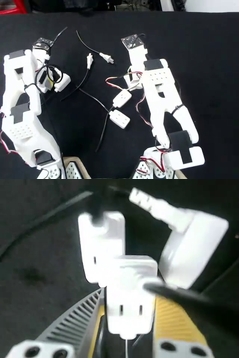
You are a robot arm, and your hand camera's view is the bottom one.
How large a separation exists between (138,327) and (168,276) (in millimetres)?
39

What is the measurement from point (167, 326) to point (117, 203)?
0.282ft

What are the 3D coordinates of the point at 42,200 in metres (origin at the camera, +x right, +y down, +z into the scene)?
(-0.052, -0.047, 0.122)

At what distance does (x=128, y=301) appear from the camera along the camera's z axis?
106 millimetres

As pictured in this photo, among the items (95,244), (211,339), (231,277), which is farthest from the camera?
(211,339)

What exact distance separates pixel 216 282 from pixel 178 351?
0.092 m

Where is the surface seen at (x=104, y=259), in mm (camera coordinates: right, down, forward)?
(-7, -4, 114)

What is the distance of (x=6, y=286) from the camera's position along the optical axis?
15.2cm

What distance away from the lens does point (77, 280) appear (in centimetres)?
14.6

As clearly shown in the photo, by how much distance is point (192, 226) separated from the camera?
0.317ft

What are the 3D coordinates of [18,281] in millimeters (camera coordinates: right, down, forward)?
(-85, 14, 149)

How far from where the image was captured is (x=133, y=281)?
0.329 feet

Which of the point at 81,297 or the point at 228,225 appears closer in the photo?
the point at 228,225

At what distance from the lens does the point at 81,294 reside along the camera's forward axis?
151mm

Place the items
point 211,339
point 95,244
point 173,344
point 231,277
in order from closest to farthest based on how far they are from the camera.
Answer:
point 173,344 → point 95,244 → point 231,277 → point 211,339

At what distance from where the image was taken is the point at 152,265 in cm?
9.9

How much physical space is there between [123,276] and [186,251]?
40mm

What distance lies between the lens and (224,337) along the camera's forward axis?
0.163 meters

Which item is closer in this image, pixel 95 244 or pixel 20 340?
pixel 95 244

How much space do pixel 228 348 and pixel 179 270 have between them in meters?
0.124

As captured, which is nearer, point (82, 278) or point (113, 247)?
point (113, 247)

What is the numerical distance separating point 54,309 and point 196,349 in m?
0.127

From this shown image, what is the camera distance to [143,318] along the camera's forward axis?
0.110 metres
